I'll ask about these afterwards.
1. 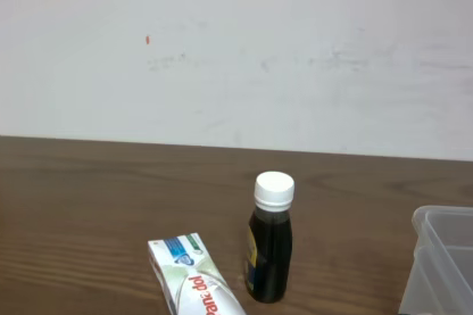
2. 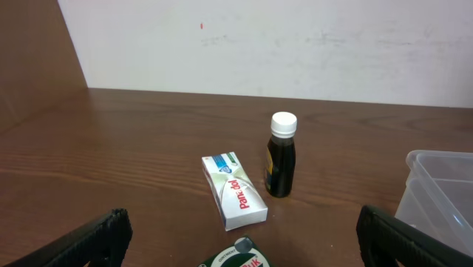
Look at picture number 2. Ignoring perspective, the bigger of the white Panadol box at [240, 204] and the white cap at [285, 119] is the white Panadol box.
